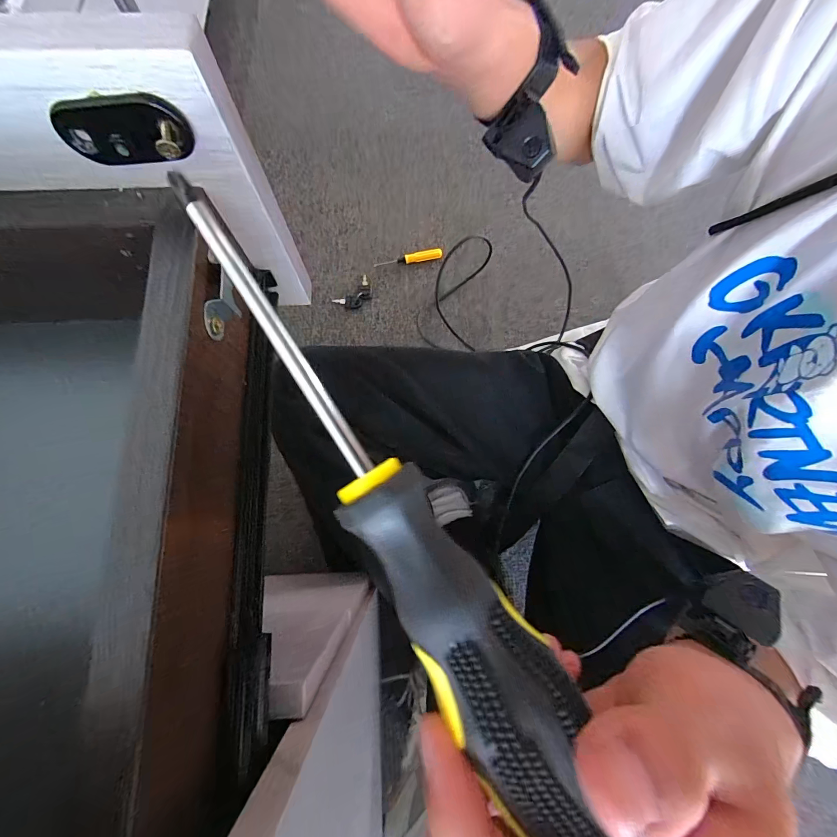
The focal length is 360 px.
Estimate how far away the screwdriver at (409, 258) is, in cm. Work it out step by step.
Opposite edges: (374, 265), (443, 254)
Physical span across the line of sight ≈ 12.9 cm
Span in pixels = √((443 − 374)² + (265 − 254)²) = 70 px
Distance from the camera = focal length × physical span / span in pixels = 360 × 12.9 / 70 = 66.3 cm
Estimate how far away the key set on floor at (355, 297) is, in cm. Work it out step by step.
Opposite edges: (332, 303), (367, 276)
Physical span across the line of sight ≈ 8.2 cm
Span in pixels = √((367 − 332)² + (303 − 276)²) = 44 px
Distance from the camera = focal length × physical span / span in pixels = 360 × 8.2 / 44 = 67.1 cm
